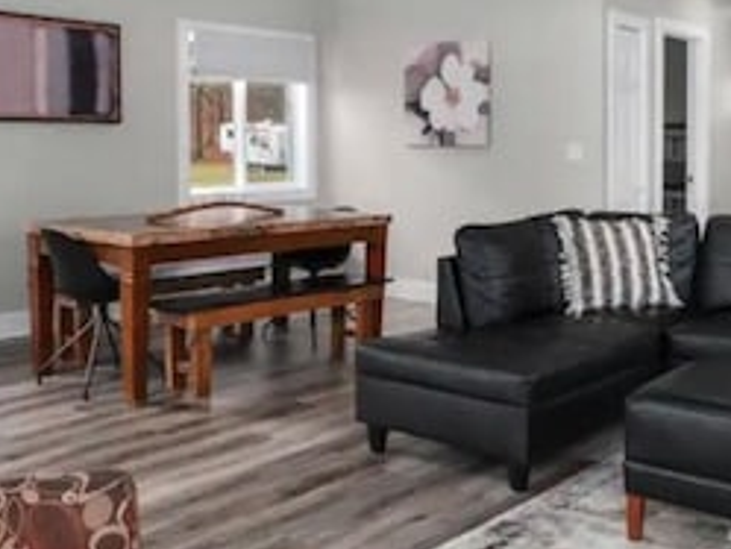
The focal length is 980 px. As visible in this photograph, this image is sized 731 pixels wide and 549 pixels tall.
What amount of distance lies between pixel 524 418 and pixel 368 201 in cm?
466

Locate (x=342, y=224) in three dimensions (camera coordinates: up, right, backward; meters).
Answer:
(0.29, -0.12, -5.45)

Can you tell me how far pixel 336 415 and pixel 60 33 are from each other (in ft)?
10.6

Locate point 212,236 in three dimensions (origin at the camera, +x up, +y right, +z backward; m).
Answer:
(0.20, -0.73, -4.78)

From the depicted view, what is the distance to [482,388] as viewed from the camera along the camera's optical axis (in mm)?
3507

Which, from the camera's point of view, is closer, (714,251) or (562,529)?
(562,529)

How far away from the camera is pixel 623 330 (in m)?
4.01

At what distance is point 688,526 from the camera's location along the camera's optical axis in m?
3.09

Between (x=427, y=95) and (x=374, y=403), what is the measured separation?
13.2 ft

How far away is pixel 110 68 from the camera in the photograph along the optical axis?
6.43 metres

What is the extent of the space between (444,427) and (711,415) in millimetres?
1081

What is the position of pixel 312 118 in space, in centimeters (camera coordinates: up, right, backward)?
(129, -43, -803)

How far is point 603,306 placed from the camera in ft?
14.5

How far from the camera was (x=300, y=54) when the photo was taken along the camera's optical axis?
25.8ft

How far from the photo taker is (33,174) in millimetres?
6154

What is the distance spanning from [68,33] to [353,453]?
3.64 meters

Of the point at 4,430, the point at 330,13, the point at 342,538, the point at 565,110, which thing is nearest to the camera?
the point at 342,538

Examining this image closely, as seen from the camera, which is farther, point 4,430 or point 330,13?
point 330,13

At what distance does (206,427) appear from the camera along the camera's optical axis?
14.1 ft

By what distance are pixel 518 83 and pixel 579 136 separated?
625 millimetres

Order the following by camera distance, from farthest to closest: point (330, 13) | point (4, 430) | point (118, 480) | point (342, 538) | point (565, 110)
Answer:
point (330, 13) > point (565, 110) > point (4, 430) > point (342, 538) > point (118, 480)

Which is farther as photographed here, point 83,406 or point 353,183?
point 353,183

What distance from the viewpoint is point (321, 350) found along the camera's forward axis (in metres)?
5.78
